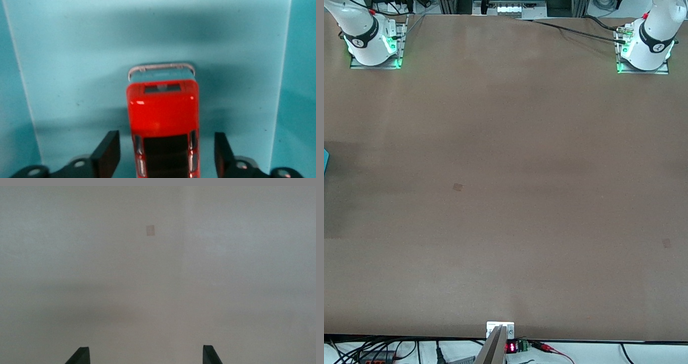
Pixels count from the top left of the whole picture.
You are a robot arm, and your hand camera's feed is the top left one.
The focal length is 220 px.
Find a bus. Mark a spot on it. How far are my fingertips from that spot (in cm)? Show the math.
Where the fingertips would meet: at (168, 142), depth ≈ 16.4 cm
Bus: at (163, 135), depth ≈ 14.1 cm
Ahead = object depth - fingertip depth = 14.1 - 16.4 = -2.3 cm
Right of the fingertips ≈ -0.1 cm
Down from the fingertips ≈ -1.3 cm
Distance = √(ahead² + right² + down²) = √((-2.3)² + (-0.1)² + (-1.3)²) = 2.6 cm
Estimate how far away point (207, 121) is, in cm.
19.6
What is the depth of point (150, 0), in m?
0.162
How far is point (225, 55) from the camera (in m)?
0.179
